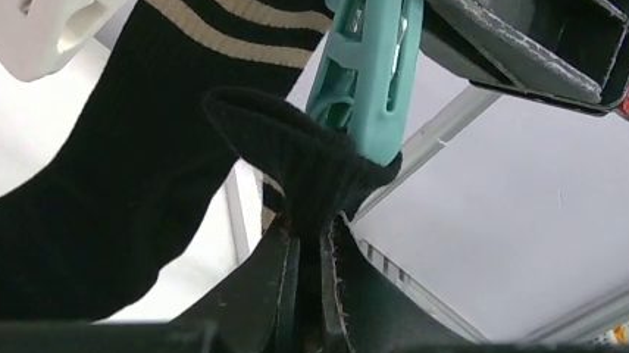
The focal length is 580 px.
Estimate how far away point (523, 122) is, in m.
0.660
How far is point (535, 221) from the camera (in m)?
0.723
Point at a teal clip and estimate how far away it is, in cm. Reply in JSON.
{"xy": [362, 91], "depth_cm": 12.4}
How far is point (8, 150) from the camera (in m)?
0.482
